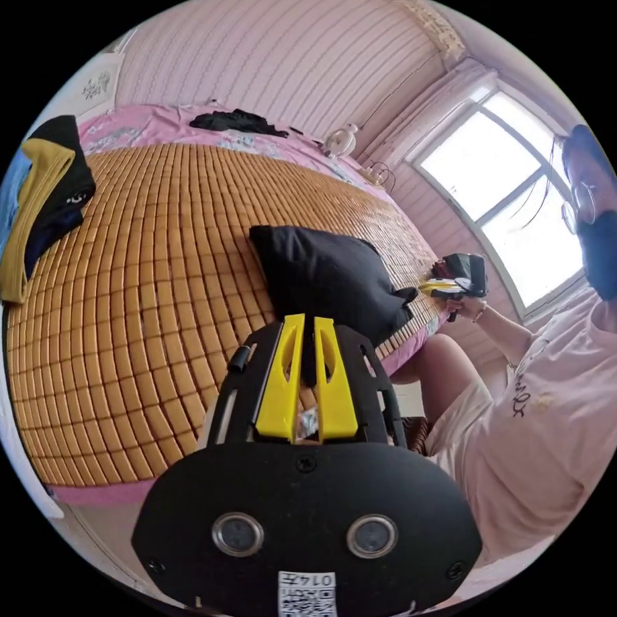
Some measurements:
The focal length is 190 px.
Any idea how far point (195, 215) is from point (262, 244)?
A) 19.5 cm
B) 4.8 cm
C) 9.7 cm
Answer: A
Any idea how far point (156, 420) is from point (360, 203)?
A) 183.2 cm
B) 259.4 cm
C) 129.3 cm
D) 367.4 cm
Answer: C
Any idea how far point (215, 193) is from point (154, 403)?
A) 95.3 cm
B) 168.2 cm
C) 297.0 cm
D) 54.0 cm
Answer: D
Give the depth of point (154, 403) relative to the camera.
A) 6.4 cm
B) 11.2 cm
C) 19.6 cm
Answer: C
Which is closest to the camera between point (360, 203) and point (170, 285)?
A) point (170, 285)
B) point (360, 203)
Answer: A
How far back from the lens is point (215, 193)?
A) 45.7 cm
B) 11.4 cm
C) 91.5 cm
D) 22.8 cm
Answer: A
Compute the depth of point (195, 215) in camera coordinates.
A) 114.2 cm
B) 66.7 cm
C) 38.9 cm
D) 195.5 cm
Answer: C
